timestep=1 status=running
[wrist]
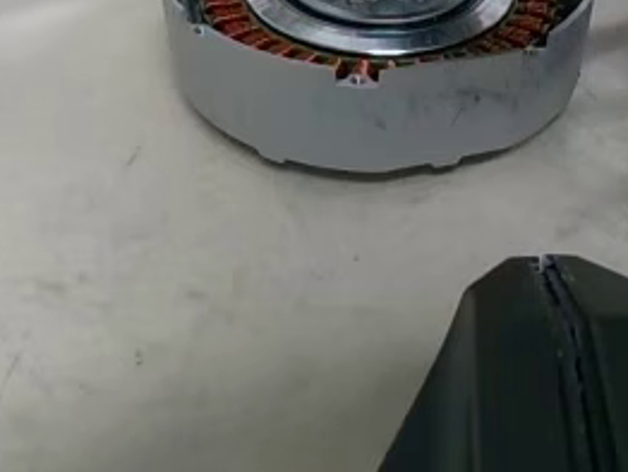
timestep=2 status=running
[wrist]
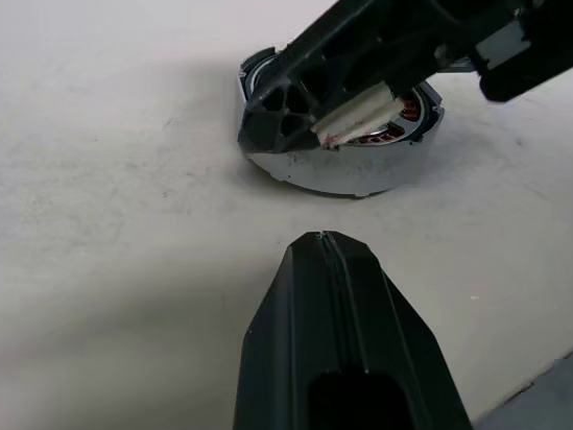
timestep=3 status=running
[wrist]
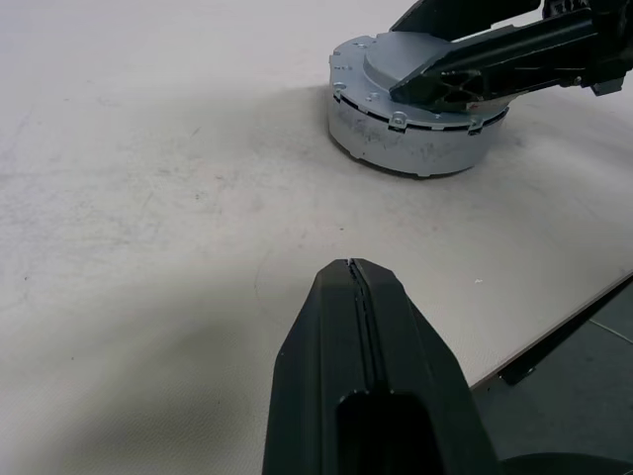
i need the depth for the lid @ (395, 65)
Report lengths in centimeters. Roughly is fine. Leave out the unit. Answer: 19
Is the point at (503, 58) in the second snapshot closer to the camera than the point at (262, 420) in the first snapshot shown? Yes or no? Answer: yes
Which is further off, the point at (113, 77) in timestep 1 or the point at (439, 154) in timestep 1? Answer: point at (113, 77) in timestep 1
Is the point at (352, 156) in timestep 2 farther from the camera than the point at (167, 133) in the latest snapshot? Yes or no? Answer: no
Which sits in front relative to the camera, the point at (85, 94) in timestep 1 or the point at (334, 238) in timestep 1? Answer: point at (334, 238) in timestep 1
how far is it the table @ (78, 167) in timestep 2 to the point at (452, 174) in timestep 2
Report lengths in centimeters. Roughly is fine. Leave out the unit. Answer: 16
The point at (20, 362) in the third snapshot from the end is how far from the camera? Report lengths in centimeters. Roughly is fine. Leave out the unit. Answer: 16
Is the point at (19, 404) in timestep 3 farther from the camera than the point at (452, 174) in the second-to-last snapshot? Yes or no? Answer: no
